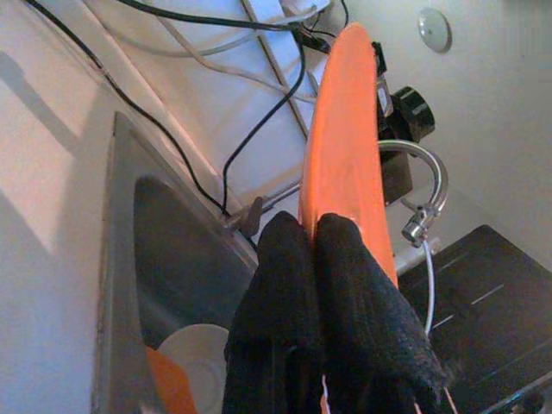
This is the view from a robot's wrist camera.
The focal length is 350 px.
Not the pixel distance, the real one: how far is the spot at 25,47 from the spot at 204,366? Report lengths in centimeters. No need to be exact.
I get 43 centimeters.
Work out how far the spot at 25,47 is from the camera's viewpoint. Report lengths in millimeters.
The camera is 278 millimeters from the spot at 25,47.
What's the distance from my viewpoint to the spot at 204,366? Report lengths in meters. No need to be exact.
Roughly 0.50 meters from the viewpoint.
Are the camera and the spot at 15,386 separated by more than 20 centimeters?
no
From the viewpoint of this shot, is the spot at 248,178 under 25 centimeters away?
no
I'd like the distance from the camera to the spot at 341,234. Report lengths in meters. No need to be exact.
Depth: 0.08 meters.
